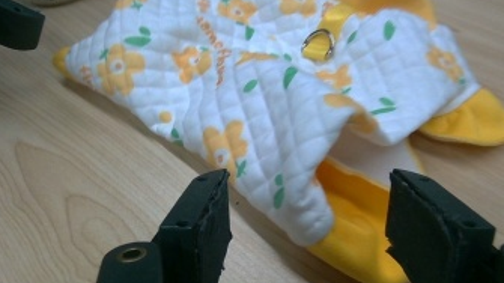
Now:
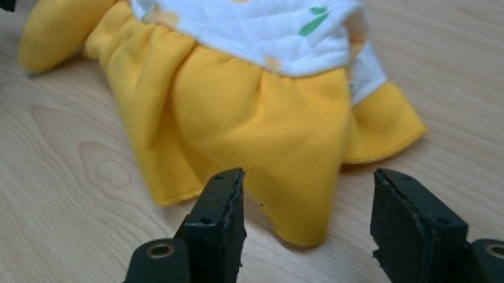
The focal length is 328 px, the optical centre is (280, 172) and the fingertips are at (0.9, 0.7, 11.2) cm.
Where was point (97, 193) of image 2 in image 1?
[80, 259]
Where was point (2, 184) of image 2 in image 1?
out of view
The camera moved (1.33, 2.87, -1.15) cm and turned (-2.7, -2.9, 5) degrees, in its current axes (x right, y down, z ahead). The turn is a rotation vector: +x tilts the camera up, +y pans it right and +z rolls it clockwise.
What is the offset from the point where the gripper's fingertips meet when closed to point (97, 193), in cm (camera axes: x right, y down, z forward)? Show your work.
In image 1: (80, 259)
Lens distortion: small
With the camera's turn undone = (80, 259) rotated by (2.7, 2.9, -5) degrees = (112, 256)
Disparity in y = 256 - 193 = 63 px
Pixels from centre = 256 - 172 = 84 px
Depth = (focal length · move down - pixels from centre · move ahead) / disparity = (328 · 2.87 - 84 · (-1.15)) / 63 = (941.36 - (-96.6)) / 63 = 1037.96 / 63 = 16.5 cm
Right of the camera = (x - centre x) · depth / focal length = (97 - 280) · 16.5 / 328 = -9.2 cm
Down from the camera = (y - centre y) · depth / focal length = (193 - 172) · 16.5 / 328 = 1.1 cm
Offset = (right, down, depth) - fingertips = (-9.2, 1.1, 16.5) - (0.9, 0.7, 11.2) = (-10.1, 0.4, 5.3) cm
Would closing now pinch that exact spot? no
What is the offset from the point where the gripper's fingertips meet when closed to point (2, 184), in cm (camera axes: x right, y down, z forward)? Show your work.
In image 1: out of view, so can't triangulate
Depth by eye ≈ 17.2 cm
Right of the camera ≈ -14.8 cm
Down from the camera ≈ 0.6 cm
Offset = (right, down, depth) - fingertips = (-14.8, 0.6, 17.2) - (0.9, 0.7, 11.2) = (-15.7, -0.1, 6.0) cm
Would closing now pinch that exact spot? no
